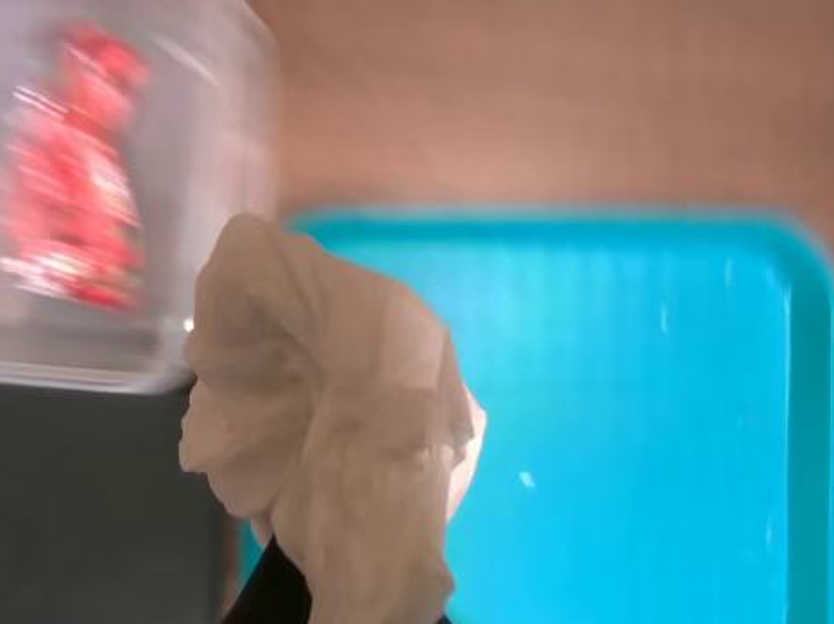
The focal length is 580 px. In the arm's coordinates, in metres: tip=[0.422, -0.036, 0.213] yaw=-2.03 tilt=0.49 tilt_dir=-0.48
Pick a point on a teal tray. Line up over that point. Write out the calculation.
Teal tray: at (645, 320)
Going straight down, the gripper lands at: (328, 398)
Gap right in the image ≈ 0.170 m
Gap up in the image ≈ 0.045 m
Image right, in the arm's axes = (cos(yaw), sin(yaw)) = (cos(-2.03), sin(-2.03)) = (-0.443, -0.896)
Image up, in the arm's axes = (-sin(yaw), cos(yaw)) = (0.896, -0.443)
Move = gap right × image right + gap up × image up = 0.170 × (-0.443, -0.896) + 0.045 × (0.896, -0.443) = (-0.035, -0.172) m
New position = tip + move = (0.422, -0.036) + (-0.035, -0.172) = (0.387, -0.208) m
Length of the move = √((-0.035)² + (-0.172)²) = 0.176 m
Lined up before the move (within 0.02 m)? 0.176 ≥ 0.02, so no
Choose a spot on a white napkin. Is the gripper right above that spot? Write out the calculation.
White napkin: at (346, 497)
Going straight down, the gripper lands at: (328, 398)
Gap right in the image ≈ 0.001 m
Gap up in the image ≈ 0.012 m (as if seen from straight overhead; perspective puts the point's pixel below the landing spot)
Image right, in the arm's axes = (cos(yaw), sin(yaw)) = (cos(-2.03), sin(-2.03)) = (-0.443, -0.896)
Image up, in the arm's axes = (-sin(yaw), cos(yaw)) = (0.896, -0.443)
Move = gap right × image right + gap up × image up = 0.001 × (-0.443, -0.896) + 0.012 × (0.896, -0.443) = (0.010, -0.006) m
New position = tip + move = (0.422, -0.036) + (0.010, -0.006) = (0.432, -0.042) m
Length of the move = √(0.010² + (-0.006)²) = 0.012 m
Lined up (within 0.02 m)? 0.012 < 0.02, so yes
